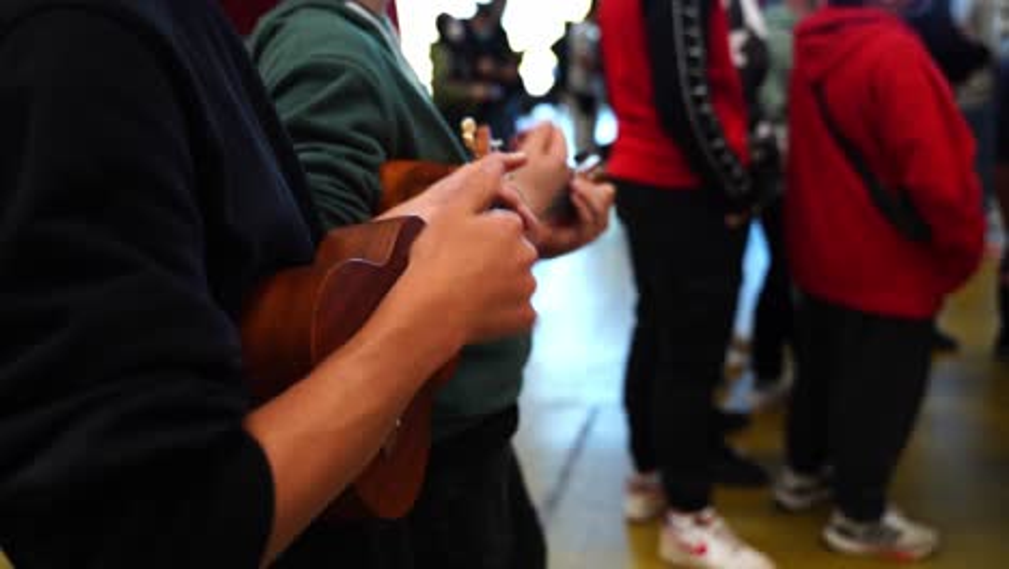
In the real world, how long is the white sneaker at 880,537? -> 0.27 meters
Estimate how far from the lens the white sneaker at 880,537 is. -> 3.78 meters
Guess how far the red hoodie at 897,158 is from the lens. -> 3.55 meters
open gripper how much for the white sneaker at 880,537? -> 0.11 meters
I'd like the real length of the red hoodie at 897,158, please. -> 0.69 meters
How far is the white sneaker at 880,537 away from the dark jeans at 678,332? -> 0.68 meters
